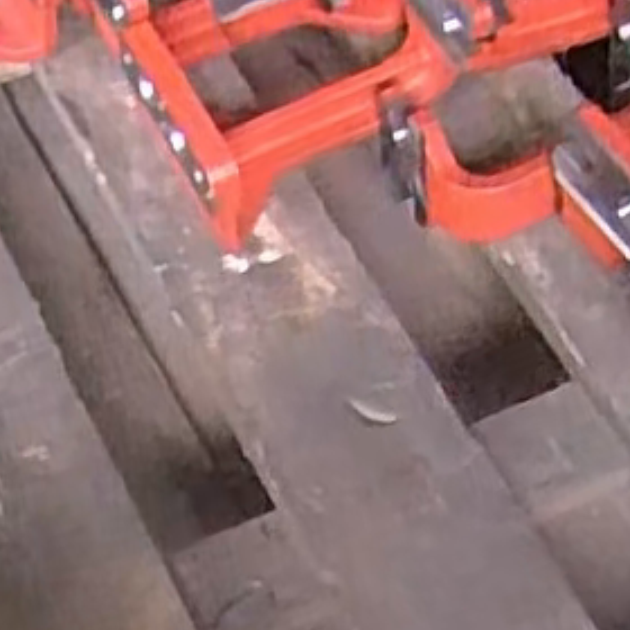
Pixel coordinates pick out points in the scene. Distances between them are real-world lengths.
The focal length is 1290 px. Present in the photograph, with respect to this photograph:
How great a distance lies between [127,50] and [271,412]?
0.19m

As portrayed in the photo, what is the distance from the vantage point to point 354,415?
62.5cm

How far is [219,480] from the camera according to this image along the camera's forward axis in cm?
72.4

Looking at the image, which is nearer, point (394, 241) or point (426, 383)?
point (426, 383)

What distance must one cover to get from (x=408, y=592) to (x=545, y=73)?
0.31m

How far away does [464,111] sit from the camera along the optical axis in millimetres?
744

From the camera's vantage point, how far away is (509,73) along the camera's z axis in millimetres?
739

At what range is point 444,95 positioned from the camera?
2.427 feet

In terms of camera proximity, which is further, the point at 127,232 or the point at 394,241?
the point at 394,241

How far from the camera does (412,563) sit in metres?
0.59

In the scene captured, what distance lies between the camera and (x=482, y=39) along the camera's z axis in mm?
673

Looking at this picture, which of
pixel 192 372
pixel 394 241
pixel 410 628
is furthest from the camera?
pixel 394 241

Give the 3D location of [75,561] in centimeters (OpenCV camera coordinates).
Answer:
(-11.1, 11.4, 58.6)

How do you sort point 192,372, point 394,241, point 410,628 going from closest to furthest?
1. point 410,628
2. point 192,372
3. point 394,241

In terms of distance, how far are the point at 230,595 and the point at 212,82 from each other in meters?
0.30

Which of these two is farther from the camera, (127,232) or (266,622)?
(127,232)

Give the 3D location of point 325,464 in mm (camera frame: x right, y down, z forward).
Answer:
(5, 71, 612)

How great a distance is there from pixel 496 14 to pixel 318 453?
0.779 feet

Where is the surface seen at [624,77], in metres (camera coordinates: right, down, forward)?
(0.172, -0.132, 0.747)

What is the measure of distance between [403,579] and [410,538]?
2.0 cm

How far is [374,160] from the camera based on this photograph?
29.04 inches

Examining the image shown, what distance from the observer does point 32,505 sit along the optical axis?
601 millimetres

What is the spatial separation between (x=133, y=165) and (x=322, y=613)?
0.26m
